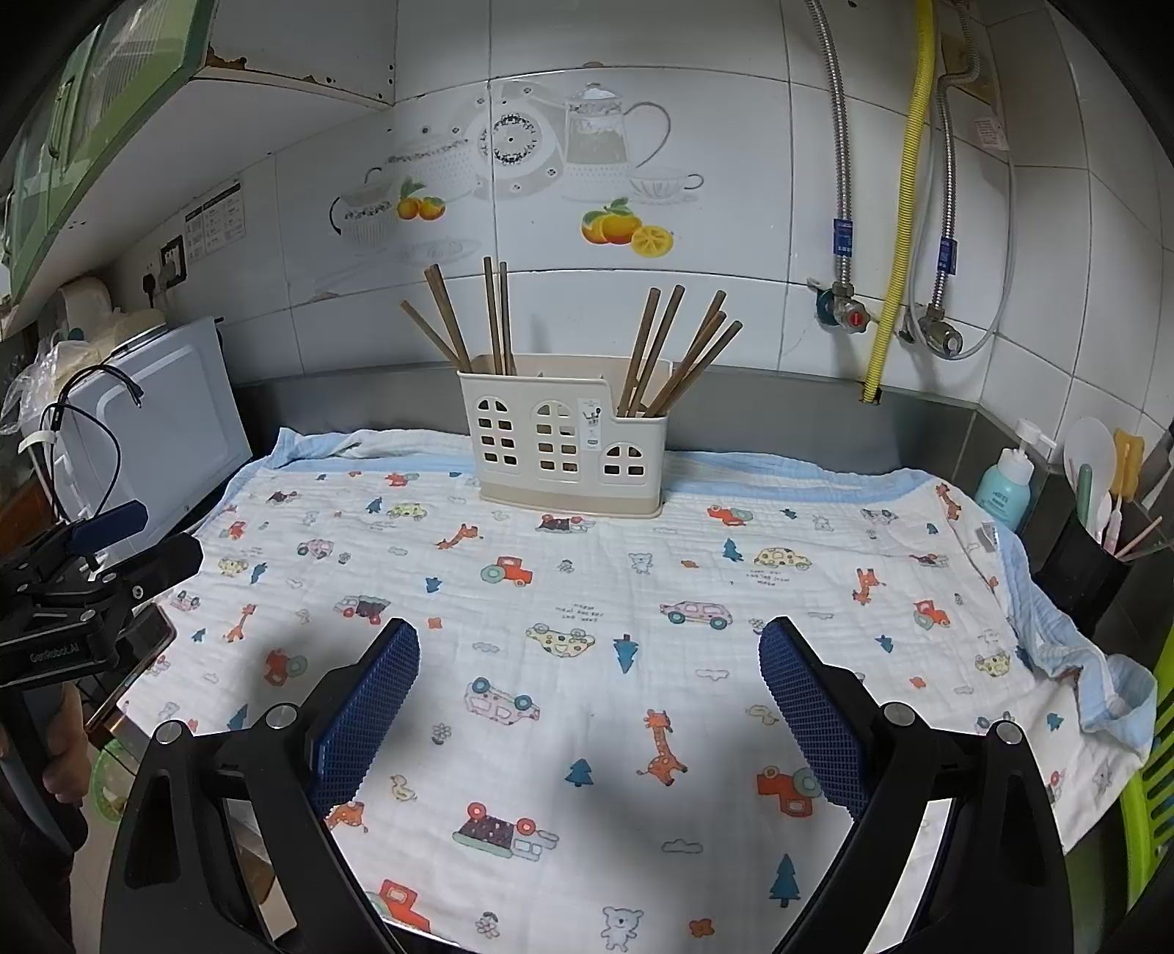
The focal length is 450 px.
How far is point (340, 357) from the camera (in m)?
0.55
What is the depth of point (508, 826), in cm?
20.4
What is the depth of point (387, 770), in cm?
22.9
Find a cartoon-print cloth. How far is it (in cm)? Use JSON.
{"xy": [588, 773], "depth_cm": 23.5}
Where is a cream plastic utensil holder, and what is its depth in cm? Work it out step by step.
Position in the image: (552, 445)
Endpoints: (470, 431), (665, 438)
Size in the image = √((665 − 470)² + (438 − 431)²) = 195 px
Physical size ≈ 18.9 cm
Distance = focal length × physical size / size in the image = 450 × 18.9 / 195 = 43.6 cm
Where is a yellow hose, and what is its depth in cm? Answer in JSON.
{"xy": [882, 352], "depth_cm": 43.4}
